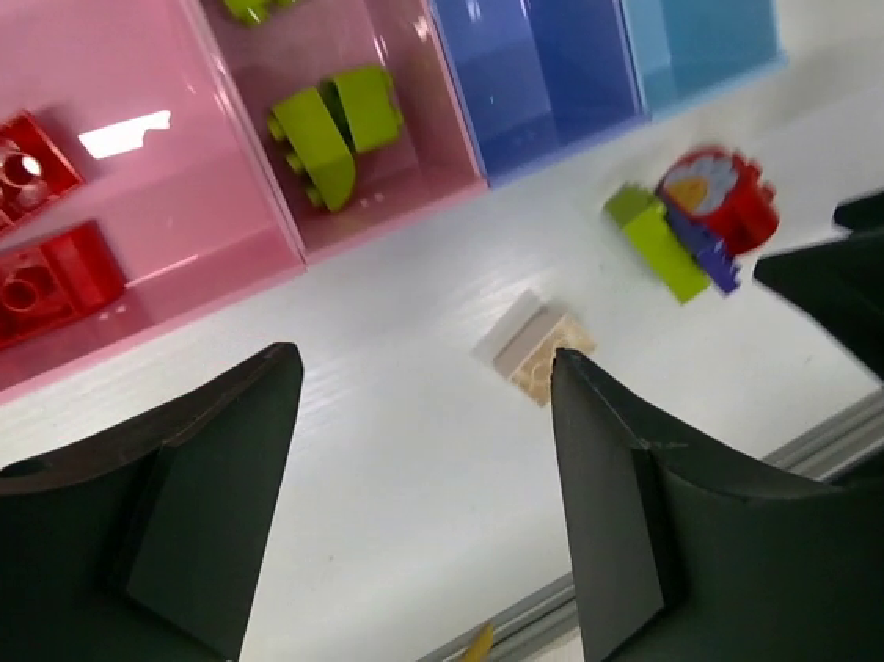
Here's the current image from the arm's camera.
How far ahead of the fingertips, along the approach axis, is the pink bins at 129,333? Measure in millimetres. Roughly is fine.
I'd say 37 millimeters.
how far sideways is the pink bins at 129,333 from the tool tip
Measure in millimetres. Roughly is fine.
Roughly 100 millimeters to the left.
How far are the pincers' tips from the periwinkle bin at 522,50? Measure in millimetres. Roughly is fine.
roughly 203 millimeters
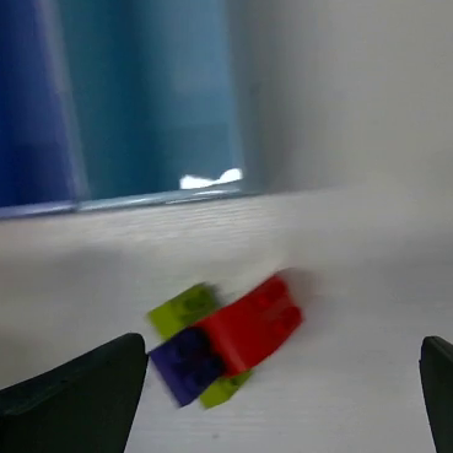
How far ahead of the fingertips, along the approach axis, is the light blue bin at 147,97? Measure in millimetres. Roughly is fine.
I'd say 169 millimeters.
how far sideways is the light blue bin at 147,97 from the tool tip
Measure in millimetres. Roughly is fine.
Roughly 80 millimeters to the left.
